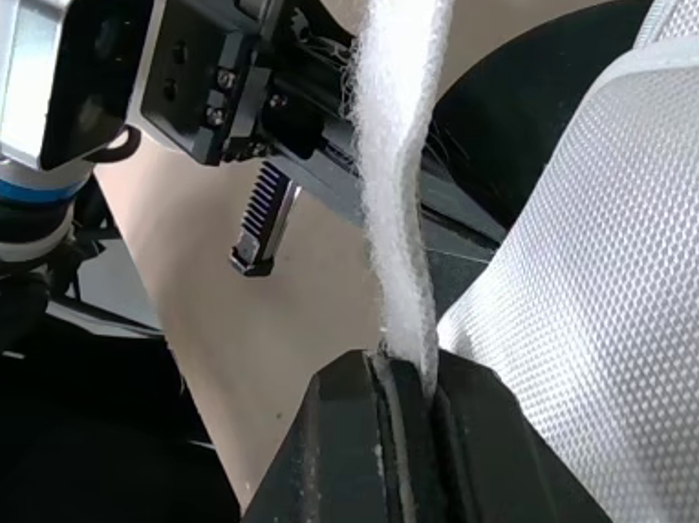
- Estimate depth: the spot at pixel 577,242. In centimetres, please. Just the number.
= 12.6
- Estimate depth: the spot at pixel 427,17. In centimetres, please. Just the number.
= 7.3
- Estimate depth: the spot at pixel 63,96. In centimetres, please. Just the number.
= 15.9
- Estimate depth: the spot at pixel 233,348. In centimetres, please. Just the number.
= 31.3
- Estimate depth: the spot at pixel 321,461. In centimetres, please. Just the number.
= 6.4
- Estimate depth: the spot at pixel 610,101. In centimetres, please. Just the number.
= 13.4
